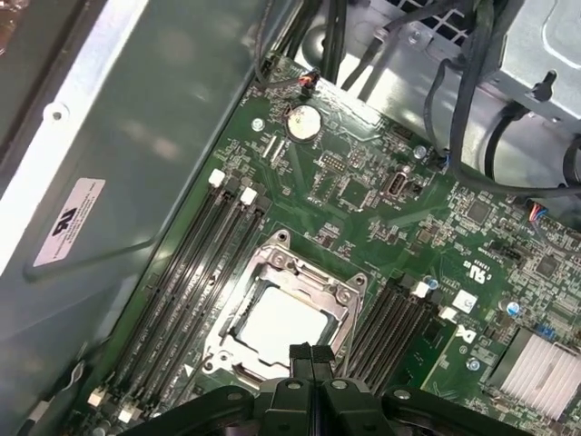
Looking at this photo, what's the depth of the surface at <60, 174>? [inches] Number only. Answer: 3.0
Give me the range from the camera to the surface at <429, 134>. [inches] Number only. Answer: 9.1
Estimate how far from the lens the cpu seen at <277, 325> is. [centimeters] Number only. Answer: 22.0
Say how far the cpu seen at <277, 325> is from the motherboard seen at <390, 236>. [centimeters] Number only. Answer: 9.0
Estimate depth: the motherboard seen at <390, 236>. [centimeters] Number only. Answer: 22.6
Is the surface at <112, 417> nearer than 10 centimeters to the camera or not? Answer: nope
